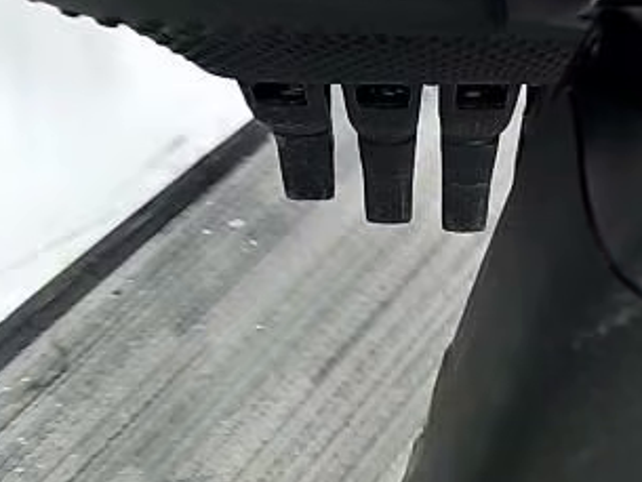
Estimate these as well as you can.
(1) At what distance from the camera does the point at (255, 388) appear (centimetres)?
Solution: 59.7 centimetres
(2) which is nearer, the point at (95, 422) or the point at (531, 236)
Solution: The point at (531, 236)
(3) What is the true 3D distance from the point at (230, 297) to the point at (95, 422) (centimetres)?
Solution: 14.1 centimetres
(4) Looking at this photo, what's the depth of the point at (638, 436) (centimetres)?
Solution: 5.8 centimetres
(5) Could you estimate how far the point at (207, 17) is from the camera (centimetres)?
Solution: 6.2 centimetres
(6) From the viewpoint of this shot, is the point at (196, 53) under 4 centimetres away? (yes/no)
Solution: No
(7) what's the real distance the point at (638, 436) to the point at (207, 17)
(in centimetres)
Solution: 5.8 centimetres
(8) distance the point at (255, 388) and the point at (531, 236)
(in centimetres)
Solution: 55.7 centimetres
